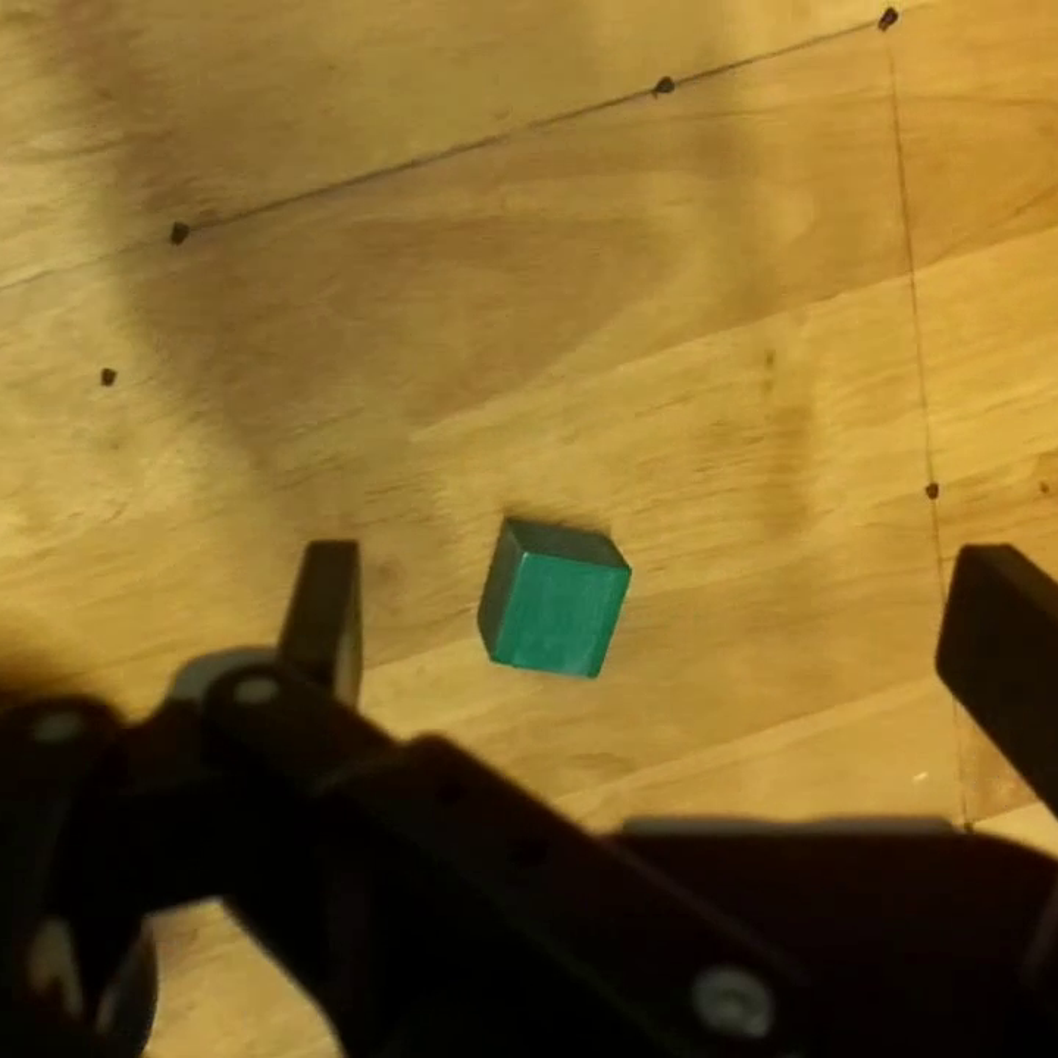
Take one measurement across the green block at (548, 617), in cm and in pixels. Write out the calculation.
Actual size ≈ 4.9 cm
Opposite edges: (537, 670), (570, 524)
Size in pixels = √((570 - 537)² + (670 - 524)²) = 150 px
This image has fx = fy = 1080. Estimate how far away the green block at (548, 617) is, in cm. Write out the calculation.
Distance = focal length · actual size / size in pixels = 1080 · 4.9 / 150 = 35.3 cm
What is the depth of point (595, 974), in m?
0.07
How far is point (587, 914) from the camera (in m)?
0.07
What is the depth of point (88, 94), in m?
0.30
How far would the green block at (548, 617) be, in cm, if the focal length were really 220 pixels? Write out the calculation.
Distance = focal length · actual size / size in pixels = 220 · 4.9 / 150 = 7.2 cm
